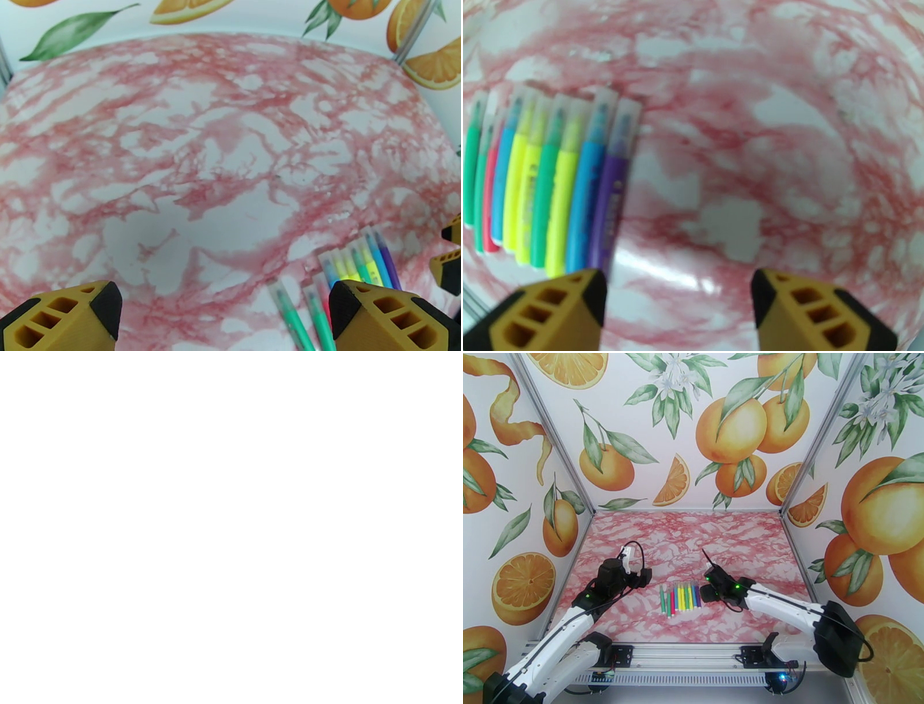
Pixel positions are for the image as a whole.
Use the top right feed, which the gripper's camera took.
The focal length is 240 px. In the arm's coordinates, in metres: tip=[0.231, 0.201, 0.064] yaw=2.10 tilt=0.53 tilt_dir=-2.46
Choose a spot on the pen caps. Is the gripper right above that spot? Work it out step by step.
Pen caps: pixel (601, 112)
Where the gripper would land: (692, 246)
Offset right in the image ≈ -0.058 m
Offset up in the image ≈ 0.089 m
Image right, in the arm's axes = (cos(yaw), sin(yaw)) = (cos(2.10), sin(2.10)) = (-0.505, 0.863)
Image up, in the arm's axes = (-sin(yaw), cos(yaw)) = (-0.863, -0.505)
Move = offset right * image right + offset up * image up = -0.058 * (-0.505, 0.863) + 0.089 * (-0.863, -0.505) = (-0.048, -0.095) m
Goal = tip + move = (0.231, 0.201) + (-0.048, -0.095) = (0.183, 0.106) m
Length of the move = sqrt((-0.048)^2 + (-0.095)^2) = 0.106 m
Lined up (within 0.02 m)? 0.106 >= 0.02, so no
